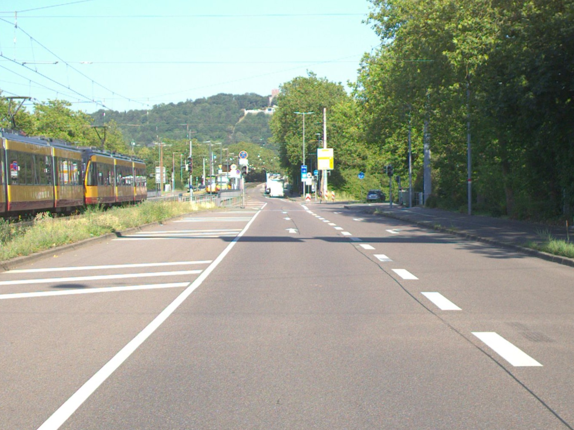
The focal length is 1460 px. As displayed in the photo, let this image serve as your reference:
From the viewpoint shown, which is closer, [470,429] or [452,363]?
[470,429]

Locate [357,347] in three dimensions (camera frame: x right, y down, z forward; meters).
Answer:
(0.67, 1.24, 13.71)

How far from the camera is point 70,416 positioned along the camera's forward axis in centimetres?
953

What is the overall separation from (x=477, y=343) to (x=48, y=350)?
163 inches

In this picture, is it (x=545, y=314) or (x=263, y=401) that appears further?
(x=545, y=314)

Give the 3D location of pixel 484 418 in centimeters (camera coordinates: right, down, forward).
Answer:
(128, 131, 945)

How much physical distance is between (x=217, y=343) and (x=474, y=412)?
4.56 meters

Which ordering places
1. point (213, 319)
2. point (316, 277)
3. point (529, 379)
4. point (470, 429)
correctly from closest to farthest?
point (470, 429) → point (529, 379) → point (213, 319) → point (316, 277)

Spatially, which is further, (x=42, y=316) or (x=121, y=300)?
(x=121, y=300)

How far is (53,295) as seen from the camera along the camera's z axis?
19534 mm

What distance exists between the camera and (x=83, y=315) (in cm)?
1682

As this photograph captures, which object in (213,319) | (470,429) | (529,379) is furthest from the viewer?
(213,319)

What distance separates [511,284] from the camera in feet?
74.5

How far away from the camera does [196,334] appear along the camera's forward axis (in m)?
14.8

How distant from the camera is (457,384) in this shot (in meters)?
11.2

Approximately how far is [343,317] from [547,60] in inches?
1083

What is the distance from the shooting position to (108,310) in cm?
1762

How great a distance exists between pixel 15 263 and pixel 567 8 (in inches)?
951

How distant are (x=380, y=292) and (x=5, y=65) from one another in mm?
11510

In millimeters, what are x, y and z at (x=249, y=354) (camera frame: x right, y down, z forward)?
(-336, 1255, 13158)

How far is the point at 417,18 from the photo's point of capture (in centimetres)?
6985

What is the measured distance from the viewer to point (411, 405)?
10.0m

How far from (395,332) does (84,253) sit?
16.6 m
